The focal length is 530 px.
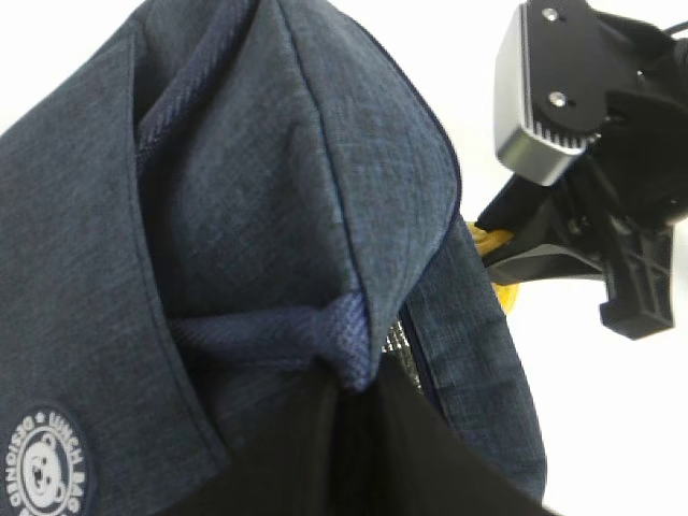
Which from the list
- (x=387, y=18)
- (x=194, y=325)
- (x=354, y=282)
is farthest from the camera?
(x=387, y=18)

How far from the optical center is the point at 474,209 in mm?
419

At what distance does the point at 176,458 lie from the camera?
0.121m

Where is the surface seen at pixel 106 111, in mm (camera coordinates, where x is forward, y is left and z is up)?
(152, 68, 37)

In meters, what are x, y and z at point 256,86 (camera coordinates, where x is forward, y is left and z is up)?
(0.127, 0.021, 0.037)

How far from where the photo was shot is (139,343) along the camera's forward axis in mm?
129

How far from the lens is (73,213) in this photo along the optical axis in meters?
0.148

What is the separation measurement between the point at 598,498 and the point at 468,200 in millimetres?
228

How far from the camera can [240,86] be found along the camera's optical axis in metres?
0.131

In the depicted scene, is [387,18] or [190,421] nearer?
[190,421]

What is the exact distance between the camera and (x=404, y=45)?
463 millimetres

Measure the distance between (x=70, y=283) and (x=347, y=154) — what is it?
8.4cm

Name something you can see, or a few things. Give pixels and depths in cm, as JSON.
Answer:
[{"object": "fabric", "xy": [360, 354], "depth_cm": 10.1}]

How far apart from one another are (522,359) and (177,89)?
330 millimetres

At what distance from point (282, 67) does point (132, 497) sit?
0.350 ft

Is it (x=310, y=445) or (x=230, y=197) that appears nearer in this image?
(x=310, y=445)

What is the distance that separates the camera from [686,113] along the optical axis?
201 mm

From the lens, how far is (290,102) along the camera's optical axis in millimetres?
119
